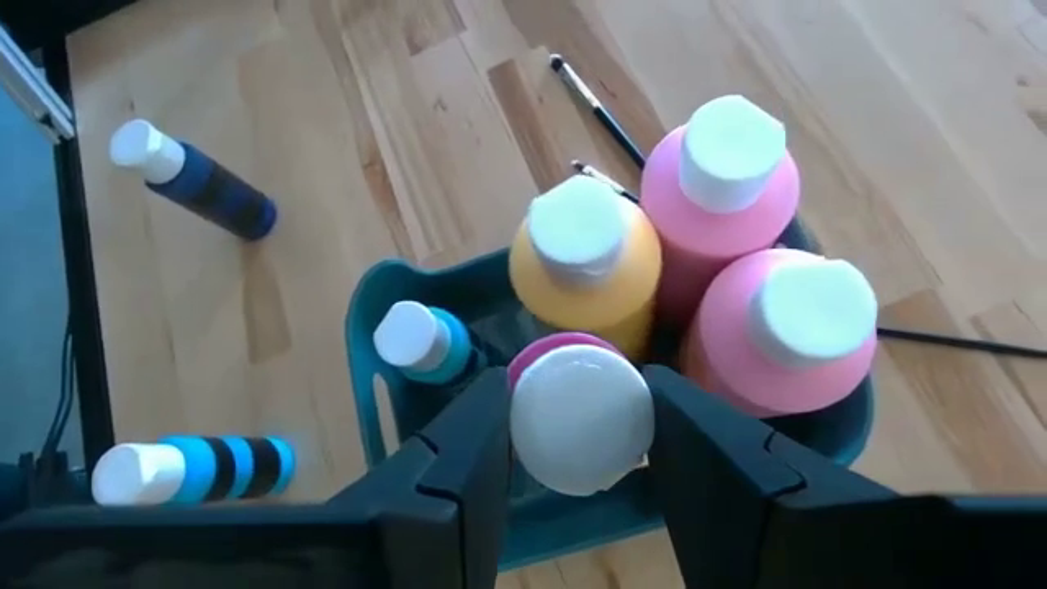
Looking at the image, the white cap at <732, 152> is positioned relative to the yellow bottle in this vertical direction: up.
To sit at the horizontal centre of the frame, the white cap at <732, 152> should move left.
